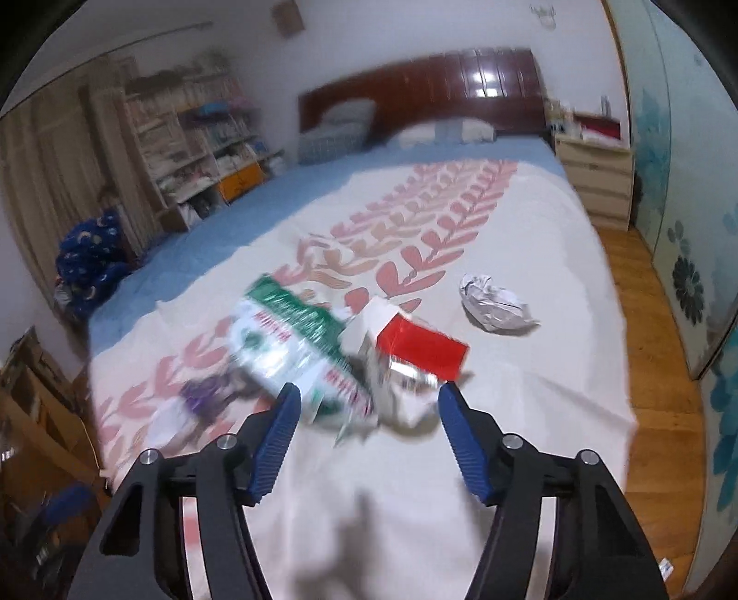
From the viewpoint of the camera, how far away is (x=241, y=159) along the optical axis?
6.587ft

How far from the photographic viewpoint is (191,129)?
4.979 feet

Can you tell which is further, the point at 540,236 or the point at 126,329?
the point at 126,329

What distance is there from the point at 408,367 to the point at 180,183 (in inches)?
86.44

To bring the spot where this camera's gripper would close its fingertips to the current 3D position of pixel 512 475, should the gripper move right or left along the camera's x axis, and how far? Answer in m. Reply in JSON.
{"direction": "right", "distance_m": 0.037}

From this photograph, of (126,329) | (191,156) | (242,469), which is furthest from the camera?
(191,156)

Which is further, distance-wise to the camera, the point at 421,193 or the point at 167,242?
the point at 167,242

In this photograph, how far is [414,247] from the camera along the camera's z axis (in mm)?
461

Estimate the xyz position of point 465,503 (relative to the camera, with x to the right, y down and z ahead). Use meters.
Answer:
(0.059, 0.116, 0.139)

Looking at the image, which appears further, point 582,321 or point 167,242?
point 167,242

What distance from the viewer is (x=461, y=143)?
117.1 cm

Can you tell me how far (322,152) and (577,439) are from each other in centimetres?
181.3

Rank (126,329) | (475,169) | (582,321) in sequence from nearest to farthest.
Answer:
(582,321) < (126,329) < (475,169)

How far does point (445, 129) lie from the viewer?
1256 millimetres

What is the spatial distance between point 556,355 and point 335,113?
1.976 meters

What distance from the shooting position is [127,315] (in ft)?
2.056

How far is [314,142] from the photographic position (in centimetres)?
151.6

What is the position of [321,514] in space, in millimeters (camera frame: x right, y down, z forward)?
(-29, 120, 138)

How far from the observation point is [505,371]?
209 mm

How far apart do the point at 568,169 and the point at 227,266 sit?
1611 millimetres

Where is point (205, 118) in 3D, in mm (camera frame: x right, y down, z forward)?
(-1330, -1592, 1585)

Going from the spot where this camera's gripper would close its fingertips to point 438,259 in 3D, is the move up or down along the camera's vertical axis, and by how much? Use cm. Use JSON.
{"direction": "up", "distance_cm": 12.0}

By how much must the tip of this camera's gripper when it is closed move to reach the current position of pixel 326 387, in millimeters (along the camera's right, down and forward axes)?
(-33, 17, 75)

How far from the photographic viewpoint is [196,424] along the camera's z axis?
9.82 inches

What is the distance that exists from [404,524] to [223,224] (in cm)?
125.0

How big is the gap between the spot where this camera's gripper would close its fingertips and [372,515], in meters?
0.086

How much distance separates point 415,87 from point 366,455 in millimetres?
1939
